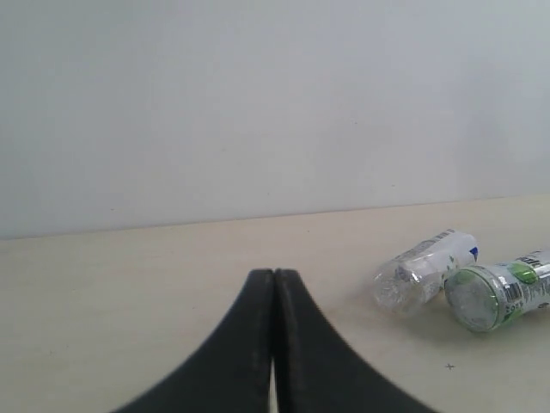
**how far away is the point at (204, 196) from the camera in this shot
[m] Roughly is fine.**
Roughly 0.61 m.

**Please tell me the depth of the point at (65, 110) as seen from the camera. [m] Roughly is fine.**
Roughly 0.53 m.

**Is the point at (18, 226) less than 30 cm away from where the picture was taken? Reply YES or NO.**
NO.

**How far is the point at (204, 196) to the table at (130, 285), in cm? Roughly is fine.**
Roughly 18 cm.

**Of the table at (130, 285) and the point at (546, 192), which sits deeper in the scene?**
The point at (546, 192).

